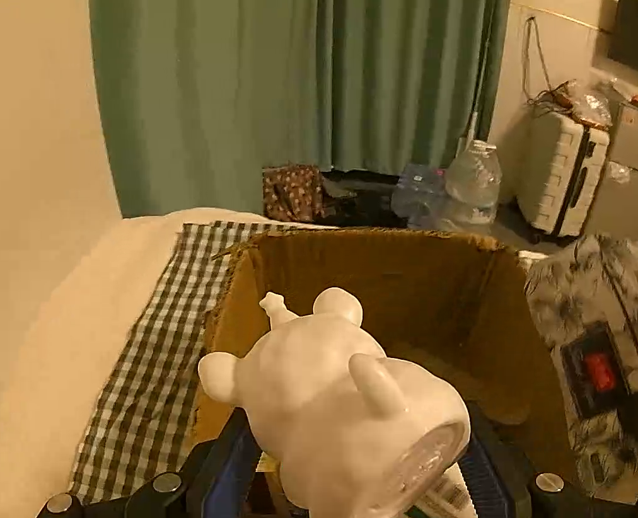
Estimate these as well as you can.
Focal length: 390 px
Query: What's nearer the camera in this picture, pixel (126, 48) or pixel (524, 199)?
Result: pixel (126, 48)
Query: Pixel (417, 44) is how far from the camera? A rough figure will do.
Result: 66 in
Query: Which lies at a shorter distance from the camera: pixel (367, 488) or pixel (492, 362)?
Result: pixel (367, 488)
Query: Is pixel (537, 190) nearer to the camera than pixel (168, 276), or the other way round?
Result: pixel (168, 276)
